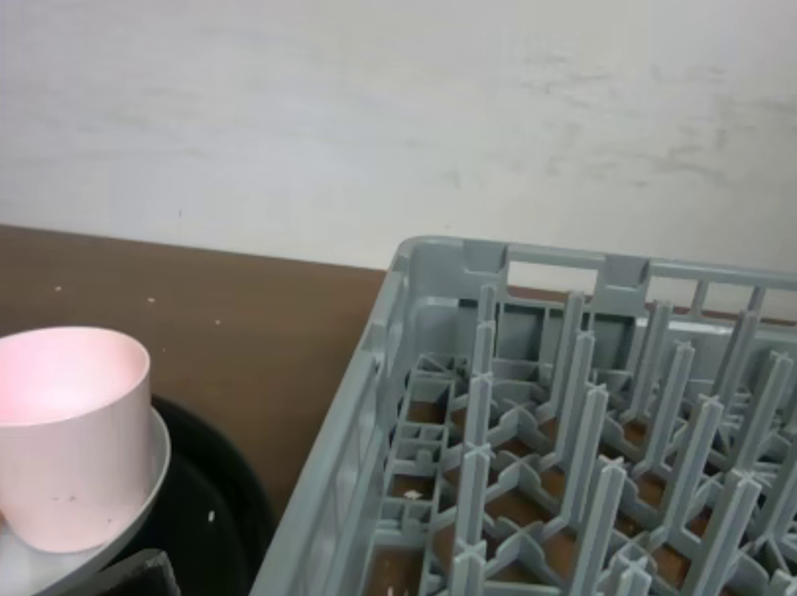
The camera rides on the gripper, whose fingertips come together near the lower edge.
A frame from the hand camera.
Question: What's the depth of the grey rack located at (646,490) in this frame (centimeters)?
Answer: ~36.7 centimeters.

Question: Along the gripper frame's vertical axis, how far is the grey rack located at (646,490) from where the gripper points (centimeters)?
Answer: Down: 15.4 centimeters.

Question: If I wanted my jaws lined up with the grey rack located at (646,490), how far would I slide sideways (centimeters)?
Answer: Right: 9.4 centimeters.

